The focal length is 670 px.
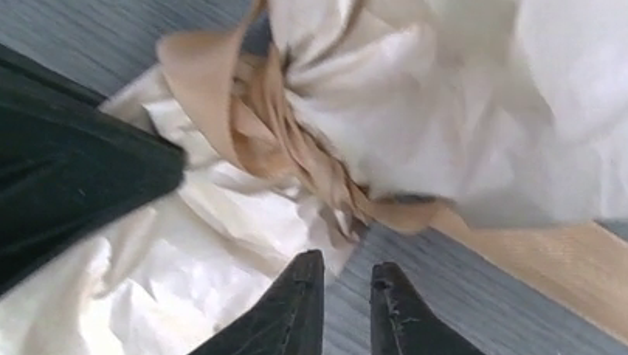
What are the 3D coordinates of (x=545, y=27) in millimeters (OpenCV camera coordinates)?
(40, -26, 114)

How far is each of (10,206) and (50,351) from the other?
50mm

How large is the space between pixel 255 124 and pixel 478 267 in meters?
0.08

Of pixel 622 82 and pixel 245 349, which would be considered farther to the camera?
pixel 622 82

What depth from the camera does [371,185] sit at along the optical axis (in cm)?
15.4

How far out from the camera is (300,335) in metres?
0.10

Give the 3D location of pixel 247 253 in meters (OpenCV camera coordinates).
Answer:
(-0.017, 0.020, 0.180)

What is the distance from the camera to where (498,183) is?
12.7 cm

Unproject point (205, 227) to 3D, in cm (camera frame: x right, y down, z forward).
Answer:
(-2.9, 1.3, 18.2)

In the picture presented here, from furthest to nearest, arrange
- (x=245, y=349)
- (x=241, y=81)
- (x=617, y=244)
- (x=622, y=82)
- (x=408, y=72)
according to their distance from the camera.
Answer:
(x=617, y=244)
(x=241, y=81)
(x=408, y=72)
(x=622, y=82)
(x=245, y=349)

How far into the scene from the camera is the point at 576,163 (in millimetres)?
118

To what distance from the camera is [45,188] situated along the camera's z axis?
0.16 m

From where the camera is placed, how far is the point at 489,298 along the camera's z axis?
200 millimetres

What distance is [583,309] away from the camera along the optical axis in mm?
193

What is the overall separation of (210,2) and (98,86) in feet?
0.15

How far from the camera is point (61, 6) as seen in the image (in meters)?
0.23

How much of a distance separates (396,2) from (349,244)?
0.07m

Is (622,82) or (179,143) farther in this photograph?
(179,143)

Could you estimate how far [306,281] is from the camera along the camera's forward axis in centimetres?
12.5

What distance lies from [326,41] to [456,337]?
0.279ft

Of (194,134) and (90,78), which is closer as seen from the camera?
(194,134)

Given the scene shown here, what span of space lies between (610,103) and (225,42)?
0.09 meters

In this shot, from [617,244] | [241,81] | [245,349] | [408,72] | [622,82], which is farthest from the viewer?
[617,244]
